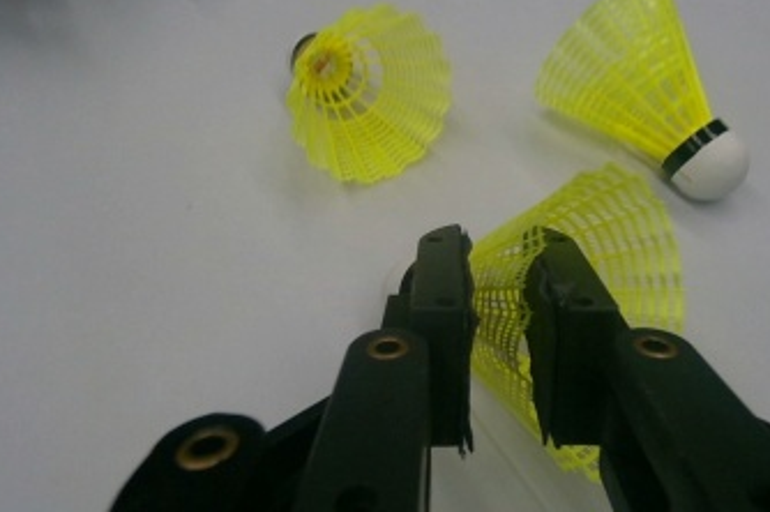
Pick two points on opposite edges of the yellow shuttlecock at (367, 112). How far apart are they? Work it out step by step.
True span ~ 6.3 cm
Edge pixels: (367, 10), (367, 181)
Apparent span = 181 - 10 = 171 px
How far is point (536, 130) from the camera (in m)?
0.220
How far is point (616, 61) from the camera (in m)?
0.180
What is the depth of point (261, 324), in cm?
16.6
